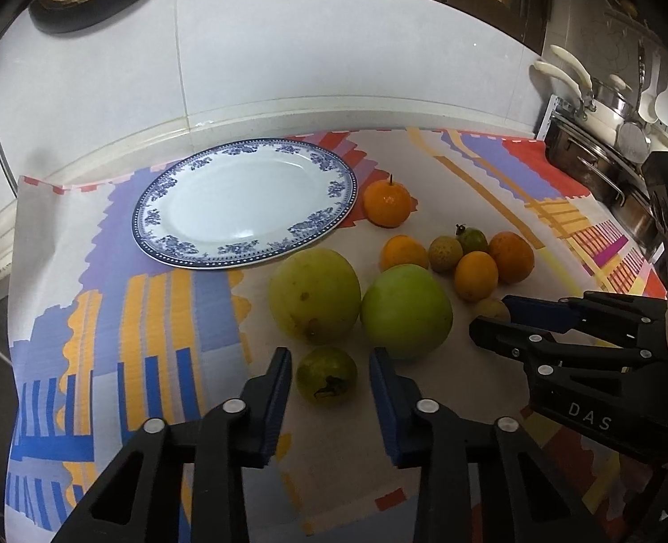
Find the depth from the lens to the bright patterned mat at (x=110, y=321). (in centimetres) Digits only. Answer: 14.6
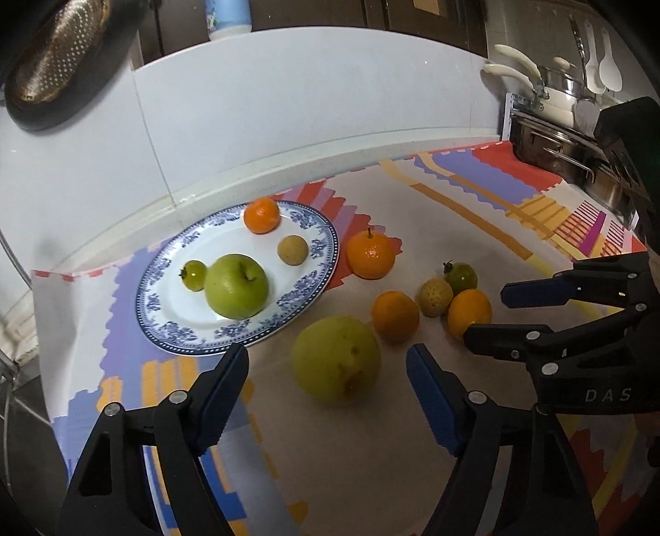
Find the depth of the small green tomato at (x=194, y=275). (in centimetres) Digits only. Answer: 20.9
